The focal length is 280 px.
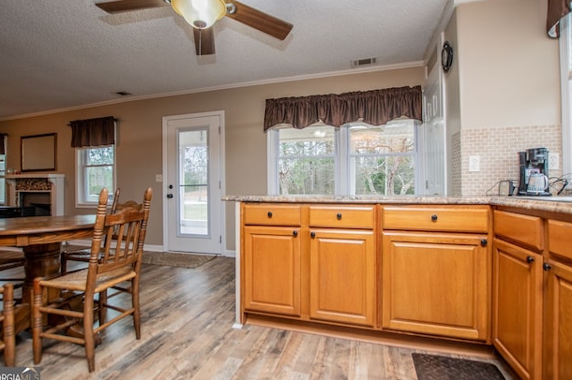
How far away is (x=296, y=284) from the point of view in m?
1.84

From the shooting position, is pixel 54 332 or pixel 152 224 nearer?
pixel 54 332

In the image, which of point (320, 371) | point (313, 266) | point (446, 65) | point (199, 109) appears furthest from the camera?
point (199, 109)

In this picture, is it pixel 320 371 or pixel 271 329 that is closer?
pixel 320 371

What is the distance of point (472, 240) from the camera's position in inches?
62.2

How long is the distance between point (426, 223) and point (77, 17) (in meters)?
3.10

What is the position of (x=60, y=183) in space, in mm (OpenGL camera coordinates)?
(-4019, 111, -4937)

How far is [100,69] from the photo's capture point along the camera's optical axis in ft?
11.0

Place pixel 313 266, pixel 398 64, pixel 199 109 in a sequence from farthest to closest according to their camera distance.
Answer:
pixel 199 109 → pixel 398 64 → pixel 313 266

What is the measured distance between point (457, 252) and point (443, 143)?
4.17ft

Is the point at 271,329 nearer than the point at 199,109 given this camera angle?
Yes

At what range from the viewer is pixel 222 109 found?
404 cm

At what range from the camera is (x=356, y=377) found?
4.84 feet

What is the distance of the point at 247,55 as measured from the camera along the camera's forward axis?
3.08 metres

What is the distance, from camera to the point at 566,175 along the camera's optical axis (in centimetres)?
186

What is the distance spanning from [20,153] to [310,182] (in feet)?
19.0

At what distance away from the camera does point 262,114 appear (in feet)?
12.7

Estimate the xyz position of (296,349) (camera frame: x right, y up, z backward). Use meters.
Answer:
(0.06, -0.97, -1.72)

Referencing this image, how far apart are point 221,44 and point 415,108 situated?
223 centimetres

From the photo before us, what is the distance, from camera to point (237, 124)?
3.98m

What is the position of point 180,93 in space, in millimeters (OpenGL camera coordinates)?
(-1606, 1477, -4230)

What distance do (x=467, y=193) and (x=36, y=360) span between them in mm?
2902

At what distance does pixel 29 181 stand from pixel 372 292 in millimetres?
6282
